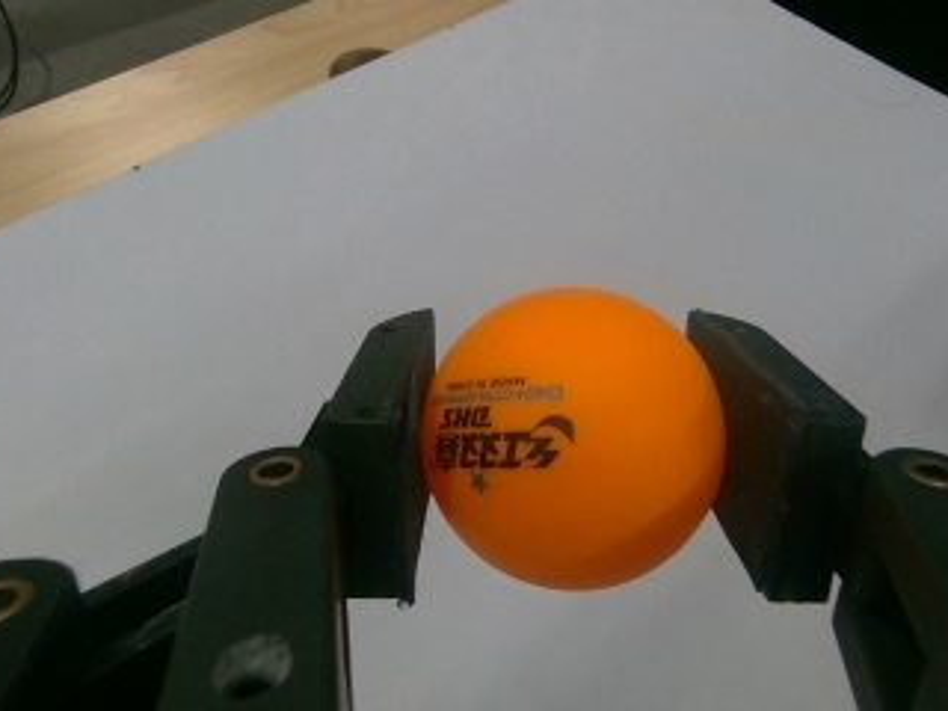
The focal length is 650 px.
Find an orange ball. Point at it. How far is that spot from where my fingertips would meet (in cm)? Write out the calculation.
Where the fingertips would meet: at (552, 367), depth: about 11.2 cm
Orange ball: at (576, 428), depth: about 7.9 cm
Forward = object depth - fingertip depth = 7.9 - 11.2 = -3.3 cm
Right of the fingertips: about 0.0 cm
Down from the fingertips: about 0.7 cm
Straight-line distance = sqrt(forward^2 + right^2 + down^2) = sqrt((-3.3)^2 + 0.0^2 + 0.7^2) = 3.4 cm
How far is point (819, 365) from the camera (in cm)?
27.6
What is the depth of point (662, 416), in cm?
8.1
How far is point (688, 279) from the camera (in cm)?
29.6
